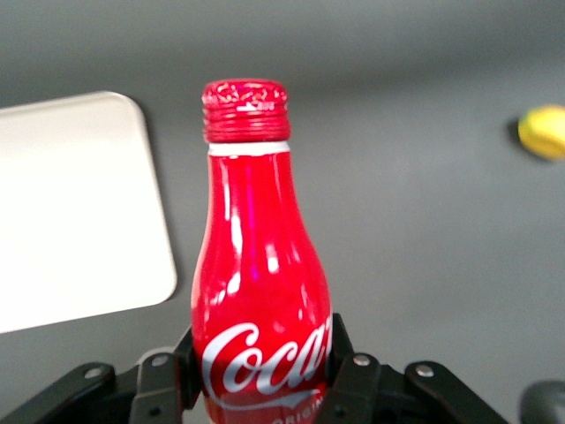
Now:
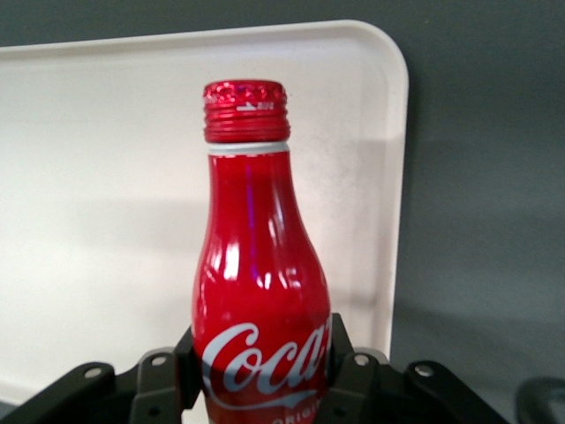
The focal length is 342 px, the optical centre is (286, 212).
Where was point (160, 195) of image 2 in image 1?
[27, 188]
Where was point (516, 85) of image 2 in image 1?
[183, 106]
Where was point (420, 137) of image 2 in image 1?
[151, 134]
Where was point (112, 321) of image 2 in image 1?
[13, 268]
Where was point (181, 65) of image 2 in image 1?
[22, 117]
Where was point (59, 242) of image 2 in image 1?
out of view
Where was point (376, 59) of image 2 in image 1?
[122, 103]
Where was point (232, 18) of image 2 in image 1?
[46, 91]
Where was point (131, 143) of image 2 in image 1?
[1, 163]
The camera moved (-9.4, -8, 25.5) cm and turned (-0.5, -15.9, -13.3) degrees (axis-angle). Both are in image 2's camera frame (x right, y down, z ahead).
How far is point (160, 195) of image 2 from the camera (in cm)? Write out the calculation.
Same point in image 1: (27, 188)
Lens distortion: small
Corrected for the turn = (27, 188) rotated by (0.5, 15.9, 13.3) degrees = (163, 148)
Parallax in y = 148 − 195 = -47 px
Pixels from centre = 148 − 212 = -64 px
Depth = (focal length × move down − pixels from centre × move ahead) ÷ parallax = (342 × (-8) − (-64) × 25.5) ÷ (-47) = (-2736 − (-1632)) ÷ (-47) = -1104 ÷ (-47) = 23.5 cm
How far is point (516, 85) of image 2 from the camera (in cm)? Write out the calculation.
Same point in image 1: (183, 106)
Lens distortion: small
Corrected for the turn = (183, 106) rotated by (0.5, 15.9, 13.3) degrees = (306, 97)
Parallax in x = 306 − 516 = -210 px
Pixels from centre = 306 − 286 = 20 px
Depth = (focal length × move right − pixels from centre × move ahead) ÷ parallax = (342 × (-9.4) − 20 × 25.5) ÷ (-210) = (-3214.8 − 510) ÷ (-210) = -3724.8 ÷ (-210) = 17.7 cm
